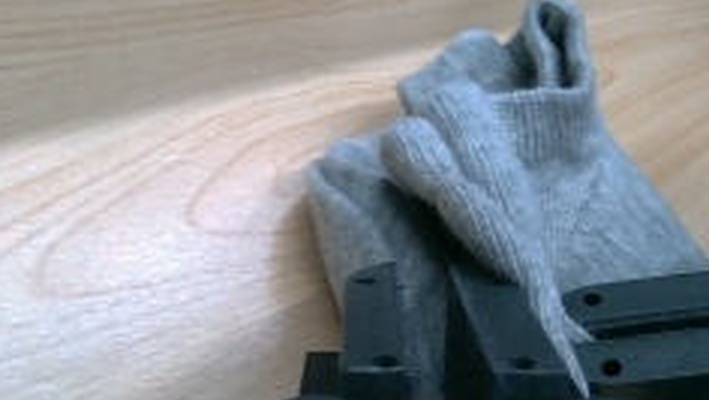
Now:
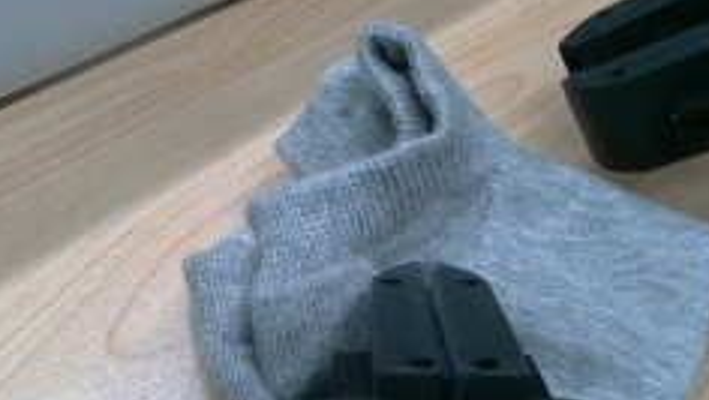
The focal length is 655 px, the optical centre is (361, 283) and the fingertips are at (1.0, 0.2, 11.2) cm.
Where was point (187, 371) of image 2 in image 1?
[260, 258]
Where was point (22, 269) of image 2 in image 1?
[107, 121]
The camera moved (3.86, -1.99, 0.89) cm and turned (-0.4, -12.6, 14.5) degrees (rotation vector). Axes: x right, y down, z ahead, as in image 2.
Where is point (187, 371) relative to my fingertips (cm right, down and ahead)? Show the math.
Match in image 1: (260, 258)
Lens distortion: small
Without the rotation = (260, 258) rotated by (0.4, 12.6, -14.5) degrees = (400, 261)
Disparity in x = 400 - 187 = 213 px
Pixels from centre = 400 - 361 = 39 px
Depth = (focal length * move right - pixels from centre * move ahead) / disparity = (655 * 3.86 - 39 * 0.89) / 213 = (2528.3 - 34.71) / 213 = 2493.59 / 213 = 11.7 cm
Right of the camera = (x - centre x) * depth / focal length = (187 - 361) * 11.7 / 655 = -3.1 cm
Down from the camera = (y - centre y) * depth / focal length = (371 - 283) * 11.7 / 655 = 1.6 cm
Offset = (right, down, depth) - fingertips = (-3.1, 1.6, 11.7) - (1.0, 0.2, 11.2) = (-4.1, 1.4, 0.5) cm
Would closing now pinch that exact spot? maybe
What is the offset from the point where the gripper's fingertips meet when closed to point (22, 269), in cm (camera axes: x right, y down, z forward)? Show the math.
Match in image 1: (107, 121)
Lens distortion: small
Without the rotation = (107, 121) rotated by (0.4, 12.6, -14.5) degrees = (230, 174)
Disparity in x = 230 - 22 = 208 px
Pixels from centre = 230 - 361 = -131 px
Depth = (focal length * move right - pixels from centre * move ahead) / disparity = (655 * 3.86 - (-131) * 0.89) / 208 = (2528.3 - (-116.59)) / 208 = 2644.89 / 208 = 12.7 cm
Right of the camera = (x - centre x) * depth / focal length = (22 - 361) * 12.7 / 655 = -6.6 cm
Down from the camera = (y - centre y) * depth / focal length = (269 - 283) * 12.7 / 655 = -0.3 cm
Offset = (right, down, depth) - fingertips = (-6.6, -0.3, 12.7) - (1.0, 0.2, 11.2) = (-7.6, -0.5, 1.5) cm
Would closing now pinch that exact spot? no
